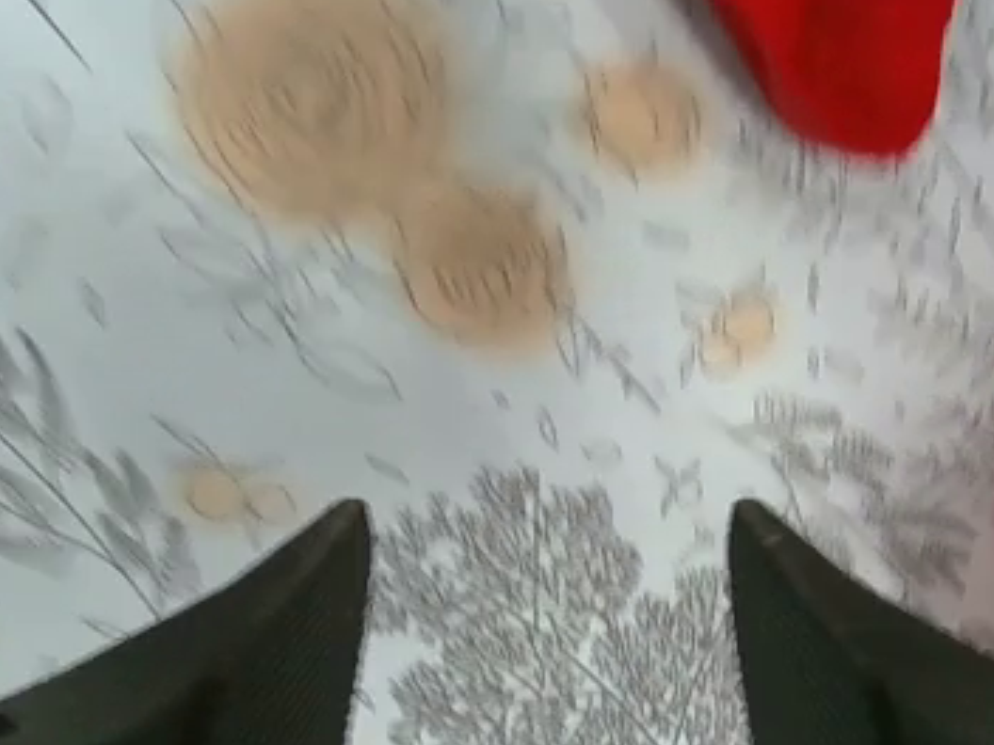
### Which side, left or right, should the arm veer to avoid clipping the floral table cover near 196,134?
Right

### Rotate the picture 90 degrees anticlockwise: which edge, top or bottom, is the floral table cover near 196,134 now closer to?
Bottom

